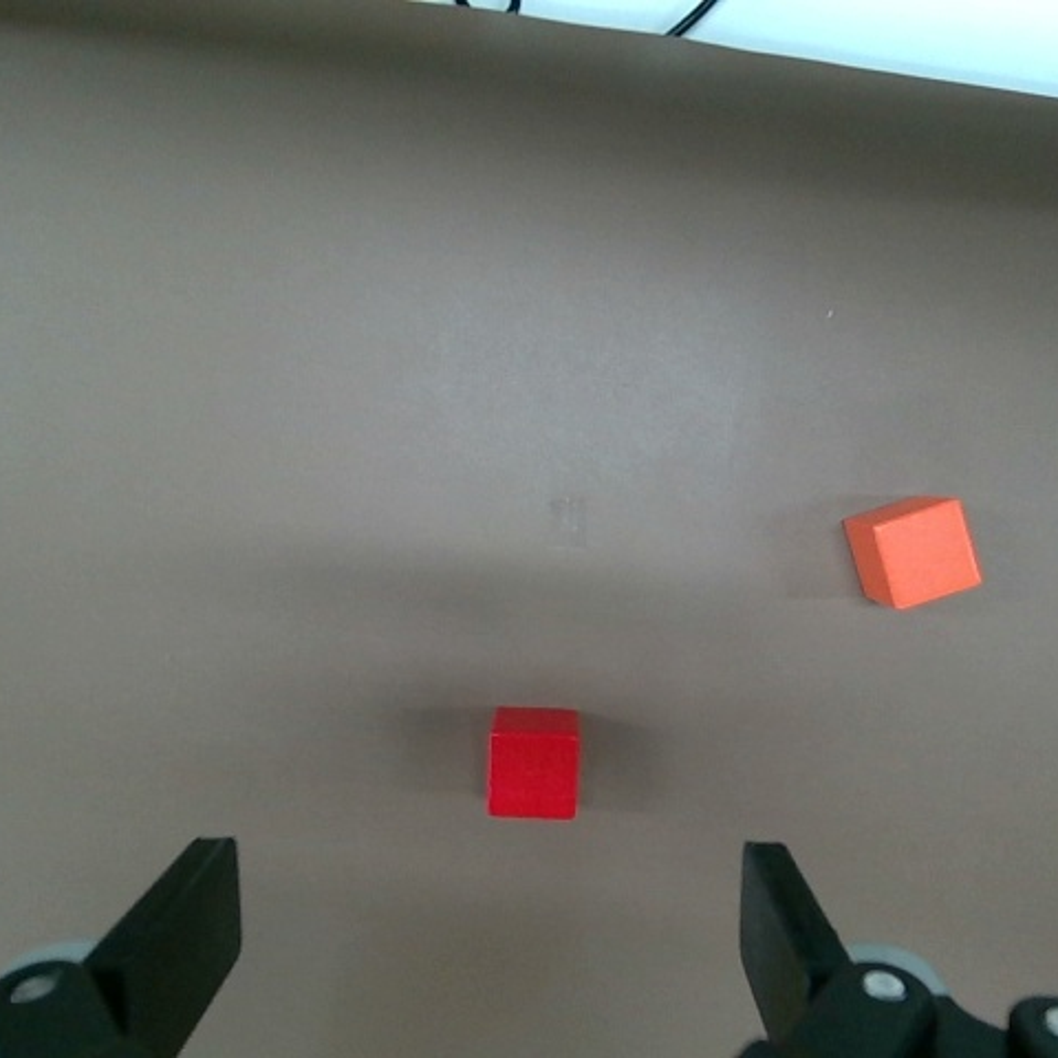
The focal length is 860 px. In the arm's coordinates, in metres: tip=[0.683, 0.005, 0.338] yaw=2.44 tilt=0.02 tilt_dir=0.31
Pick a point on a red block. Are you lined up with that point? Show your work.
Red block: pixel (532, 776)
Spot straight below the gripper: (536, 581)
Error right in the image: about -0.004 m
Error up in the image: about -0.100 m
Image right, in the arm's axes = (cos(yaw), sin(yaw)) = (cos(2.44), sin(2.44)) = (-0.764, 0.645)
Image up, in the arm's axes = (-sin(yaw), cos(yaw)) = (-0.645, -0.764)
Move = error right * image right + error up * image up = -0.004 * (-0.764, 0.645) + (-0.100) * (-0.645, -0.764) = (0.068, 0.074) m
Goal = tip + move = (0.683, 0.005) + (0.068, 0.074) = (0.751, 0.079) m
Length of the move = sqrt(0.068^2 + 0.074^2) = 0.100 m
Lined up (within 0.02 m)? 0.100 >= 0.02, so no
